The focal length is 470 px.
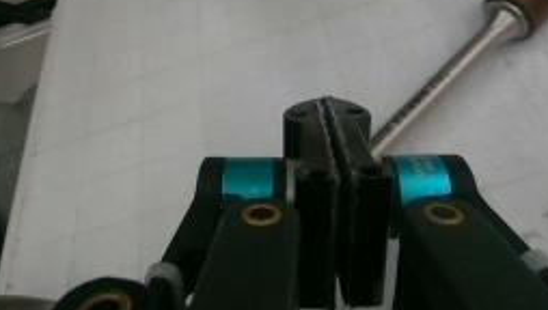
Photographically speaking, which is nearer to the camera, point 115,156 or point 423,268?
point 423,268

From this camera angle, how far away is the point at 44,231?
15.6 centimetres

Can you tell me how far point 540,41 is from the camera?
0.14m

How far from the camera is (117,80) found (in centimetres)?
18.3

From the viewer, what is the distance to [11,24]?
1.44 m

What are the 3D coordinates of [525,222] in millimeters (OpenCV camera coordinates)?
(60, 16, 113)

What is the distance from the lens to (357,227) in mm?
77

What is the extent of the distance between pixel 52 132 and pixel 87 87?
0.88 inches

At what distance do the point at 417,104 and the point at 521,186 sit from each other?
33 mm

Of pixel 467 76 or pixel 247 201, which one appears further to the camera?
pixel 467 76

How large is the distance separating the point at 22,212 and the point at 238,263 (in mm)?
132

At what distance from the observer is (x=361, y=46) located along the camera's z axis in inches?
6.09

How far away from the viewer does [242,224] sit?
67 mm

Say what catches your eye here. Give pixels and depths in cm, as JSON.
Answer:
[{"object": "shaft", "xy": [441, 76], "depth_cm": 12.9}]

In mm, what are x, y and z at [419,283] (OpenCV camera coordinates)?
(21, 18, 67)

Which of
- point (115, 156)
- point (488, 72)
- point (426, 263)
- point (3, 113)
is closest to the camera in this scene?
point (426, 263)

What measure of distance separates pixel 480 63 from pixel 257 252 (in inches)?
4.15

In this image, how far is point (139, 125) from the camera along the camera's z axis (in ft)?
0.55
